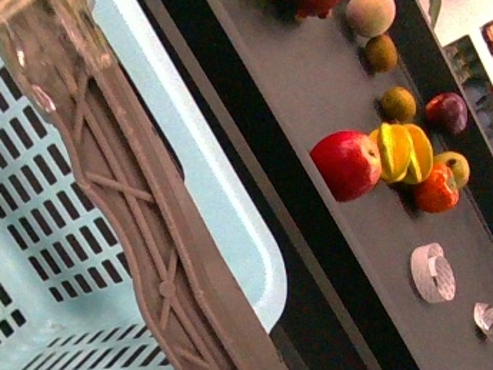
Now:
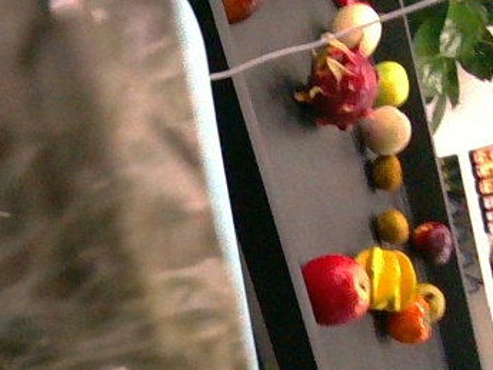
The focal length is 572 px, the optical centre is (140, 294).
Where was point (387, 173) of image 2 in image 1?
[382, 53]
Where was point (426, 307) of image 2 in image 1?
[449, 173]
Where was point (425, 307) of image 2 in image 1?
[448, 173]
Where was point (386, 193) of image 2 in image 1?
[386, 73]
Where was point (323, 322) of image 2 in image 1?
[342, 198]
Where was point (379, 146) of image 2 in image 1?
[367, 28]
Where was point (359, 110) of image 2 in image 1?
out of view
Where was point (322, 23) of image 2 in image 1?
out of view
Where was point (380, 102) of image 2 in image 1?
out of view
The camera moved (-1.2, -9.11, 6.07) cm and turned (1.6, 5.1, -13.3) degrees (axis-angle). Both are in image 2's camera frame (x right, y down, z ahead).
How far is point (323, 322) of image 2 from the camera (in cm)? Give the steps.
Match in image 1: (342, 198)
Lens distortion: small
Without the rotation = (342, 198) rotated by (-1.6, -5.1, 13.3) degrees = (300, 258)
Parallax in y = 258 − 322 = -64 px
Pixels from centre = 258 − 294 = -36 px
Depth = (focal length × move down − pixels from centre × move ahead) / parallax = (572 × (-9.11) − (-36) × 6.07) / (-64) = (-5210.92 − (-218.52)) / (-64) = -4992.4 / (-64) = 78.0 cm
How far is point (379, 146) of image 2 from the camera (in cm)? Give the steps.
Match in image 1: (367, 28)
Lens distortion: small
Without the rotation = (367, 28) rotated by (-1.6, -5.1, 13.3) degrees = (358, 106)
Parallax in y = 106 − 146 = -40 px
Pixels from centre = 106 − 294 = -188 px
Depth = (focal length × move down − pixels from centre × move ahead) / parallax = (572 × (-9.11) − (-188) × 6.07) / (-40) = (-5210.92 − (-1141.16)) / (-40) = -4069.76 / (-40) = 101.7 cm
